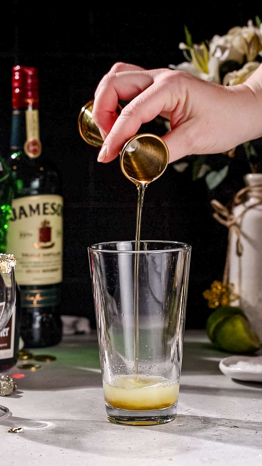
In the actual world, the gold jigger at (134, 151) is how far from the jameson whiskey bottle at (35, 220)?
Answer:
21.5 centimetres.
How long is the red bottle cap at (18, 87), measured along its longest visible side?
Answer:
4.4 centimetres.
From where the camera stands, is the gold jigger at (134, 151) or the red bottle cap at (18, 87) closer?
Answer:
The gold jigger.
What is the depth value of the jameson whiskey bottle at (35, 220)?
Answer:
93.1 centimetres.
